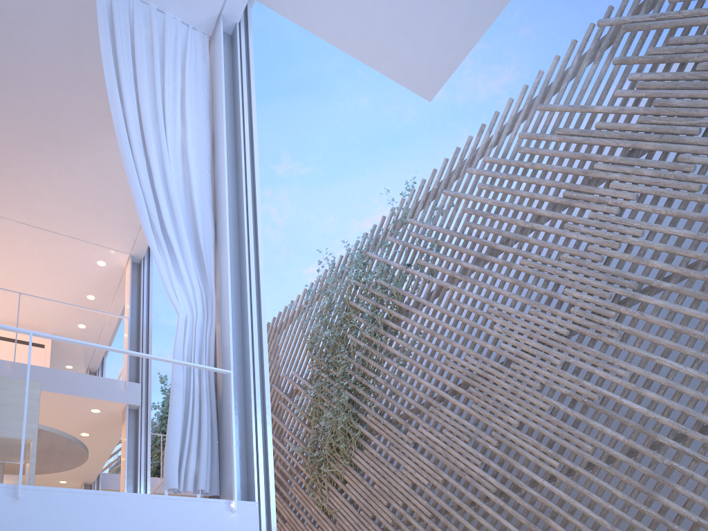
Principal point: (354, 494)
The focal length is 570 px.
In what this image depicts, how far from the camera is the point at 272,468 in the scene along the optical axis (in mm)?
2138

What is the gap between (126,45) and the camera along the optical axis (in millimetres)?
2446

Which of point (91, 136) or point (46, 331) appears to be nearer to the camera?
point (91, 136)

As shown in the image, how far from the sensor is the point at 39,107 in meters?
3.00

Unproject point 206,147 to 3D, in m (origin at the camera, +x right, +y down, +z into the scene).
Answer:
(-0.65, -1.53, 2.52)

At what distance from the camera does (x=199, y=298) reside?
2.29 meters

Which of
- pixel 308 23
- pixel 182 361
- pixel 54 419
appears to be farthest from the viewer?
pixel 54 419

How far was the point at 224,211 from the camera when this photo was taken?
2366mm

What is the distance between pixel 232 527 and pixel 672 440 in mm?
2069

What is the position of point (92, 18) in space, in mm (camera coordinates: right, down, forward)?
(-1197, -2183, 2610)

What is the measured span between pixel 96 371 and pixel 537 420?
4.45 m

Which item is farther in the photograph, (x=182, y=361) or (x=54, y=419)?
(x=54, y=419)

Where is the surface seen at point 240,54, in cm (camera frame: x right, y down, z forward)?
(-53, -205, 265)

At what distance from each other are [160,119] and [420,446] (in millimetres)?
3972

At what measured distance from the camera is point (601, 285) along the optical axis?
2.95 metres

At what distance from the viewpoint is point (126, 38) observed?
2456mm

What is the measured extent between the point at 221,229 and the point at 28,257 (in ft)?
8.23

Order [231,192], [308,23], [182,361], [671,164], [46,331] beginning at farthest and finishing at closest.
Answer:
[46,331] > [308,23] > [671,164] > [231,192] > [182,361]

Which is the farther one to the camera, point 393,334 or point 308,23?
point 393,334

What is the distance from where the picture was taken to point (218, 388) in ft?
7.40

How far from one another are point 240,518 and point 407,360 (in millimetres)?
2418

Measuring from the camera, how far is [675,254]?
269cm

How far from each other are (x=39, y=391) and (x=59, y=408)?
2.12m
